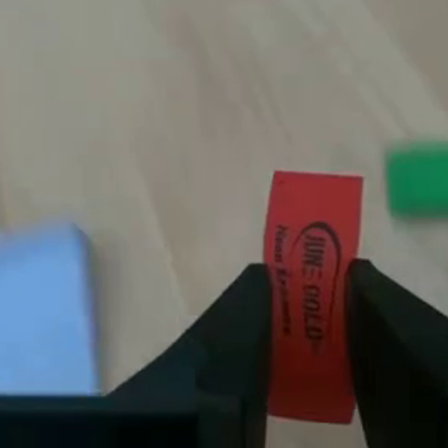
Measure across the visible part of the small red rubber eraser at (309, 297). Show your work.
Physical size ≈ 5.0 cm
Endpoints: (305, 420), (315, 174)
Size in pixels = √((315 - 305)² + (420 - 174)²) = 246 px
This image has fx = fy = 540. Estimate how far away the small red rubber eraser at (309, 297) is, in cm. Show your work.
Depth = focal length × physical size / size in pixels = 540 × 5.0 / 246 = 11.0 cm
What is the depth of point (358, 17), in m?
0.188
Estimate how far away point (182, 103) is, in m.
0.182
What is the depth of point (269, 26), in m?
0.192
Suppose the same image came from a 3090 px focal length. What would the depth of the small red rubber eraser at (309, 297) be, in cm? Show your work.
Depth = focal length × physical size / size in pixels = 3090 × 5.0 / 246 = 62.8 cm
